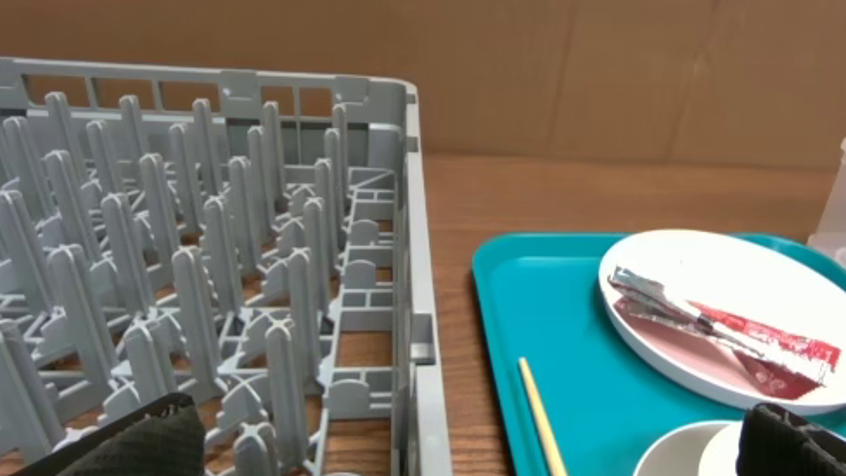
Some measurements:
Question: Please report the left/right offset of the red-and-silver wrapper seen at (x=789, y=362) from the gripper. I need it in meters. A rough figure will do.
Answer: right 0.18

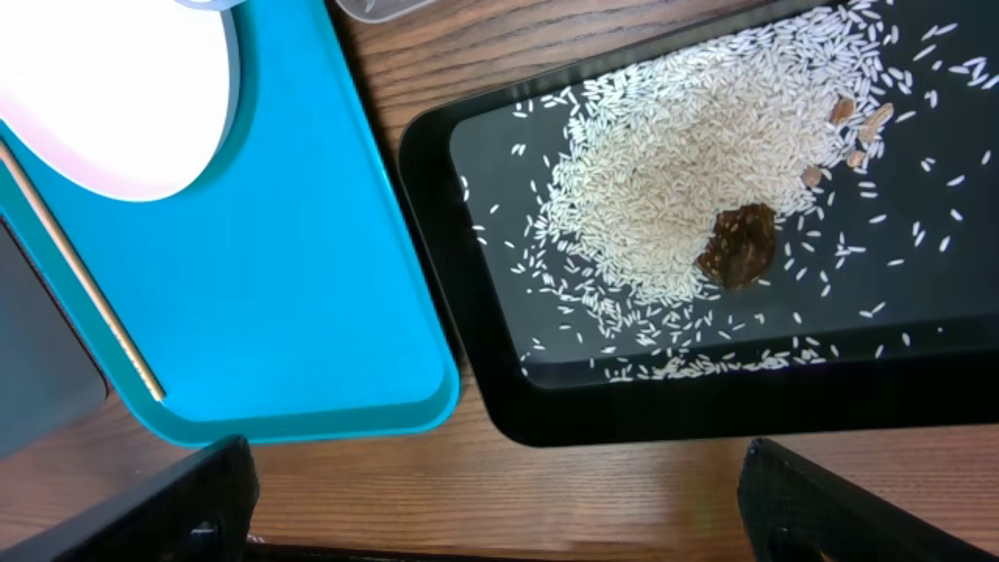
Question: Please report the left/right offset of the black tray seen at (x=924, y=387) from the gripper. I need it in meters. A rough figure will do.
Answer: right 0.20

